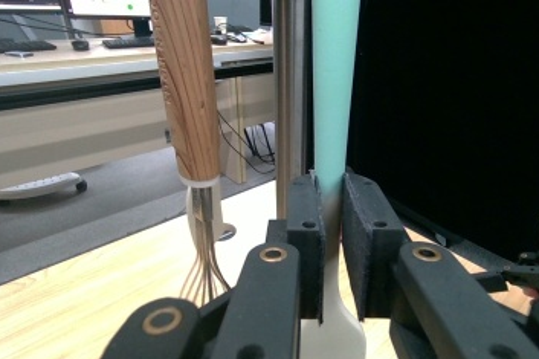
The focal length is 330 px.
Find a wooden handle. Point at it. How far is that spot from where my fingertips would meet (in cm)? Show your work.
Where the fingertips would meet: at (325, 202), depth ≈ 11.2 cm
Wooden handle: at (180, 25), depth ≈ 10.5 cm
Forward = object depth - fingertip depth = 10.5 - 11.2 = -0.7 cm
Right of the fingertips ≈ -4.7 cm
Down from the fingertips ≈ -5.7 cm
Total distance = sqrt(forward^2 + right^2 + down^2) = sqrt((-0.7)^2 + (-4.7)^2 + (-5.7)^2) = 7.4 cm
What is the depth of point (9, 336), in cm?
37.1
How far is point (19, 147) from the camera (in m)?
1.125
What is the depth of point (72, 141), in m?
1.220
